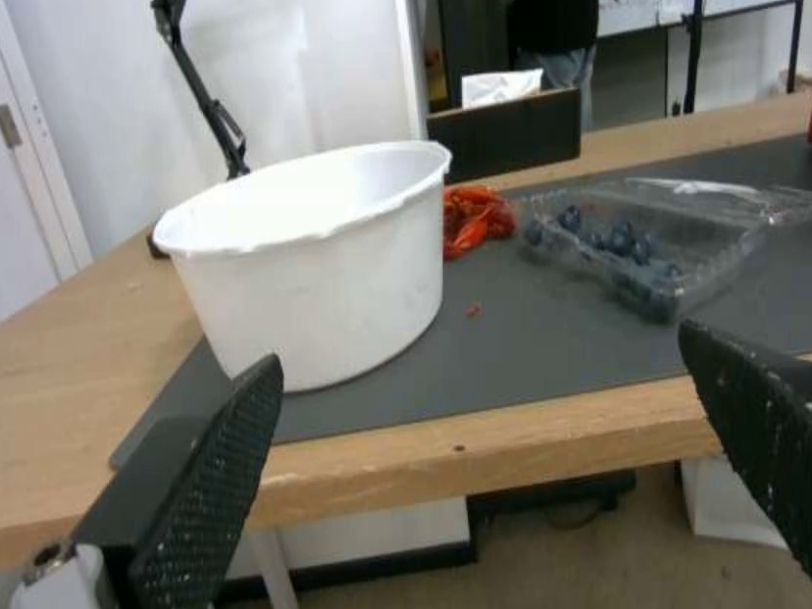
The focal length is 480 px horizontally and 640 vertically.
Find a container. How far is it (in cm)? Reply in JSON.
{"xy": [309, 256], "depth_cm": 28.3}
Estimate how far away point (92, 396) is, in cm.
38.4
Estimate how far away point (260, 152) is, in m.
0.881
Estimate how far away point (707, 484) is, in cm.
106.4
